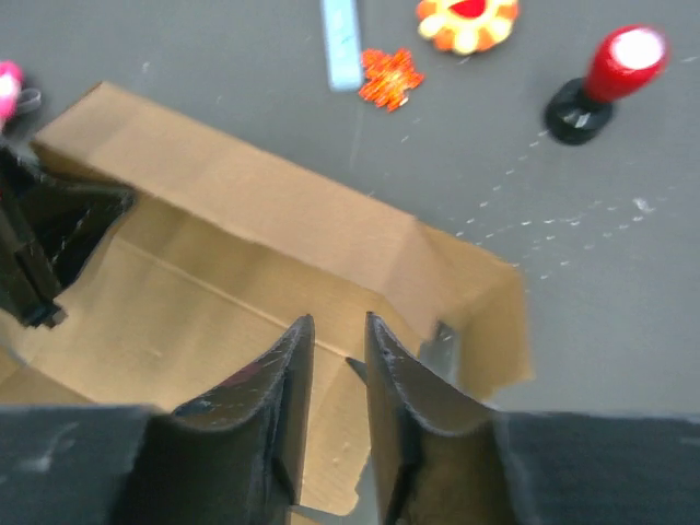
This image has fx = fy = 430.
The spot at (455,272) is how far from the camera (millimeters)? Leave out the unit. 217
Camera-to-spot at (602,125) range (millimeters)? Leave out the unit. 279
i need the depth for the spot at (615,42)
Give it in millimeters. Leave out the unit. 231
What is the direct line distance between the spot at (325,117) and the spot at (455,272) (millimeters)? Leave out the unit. 160
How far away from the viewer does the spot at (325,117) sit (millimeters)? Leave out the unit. 308
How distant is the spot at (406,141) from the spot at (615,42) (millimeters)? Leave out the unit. 132
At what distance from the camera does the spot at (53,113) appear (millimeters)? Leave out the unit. 314
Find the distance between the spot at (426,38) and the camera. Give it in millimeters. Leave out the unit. 318
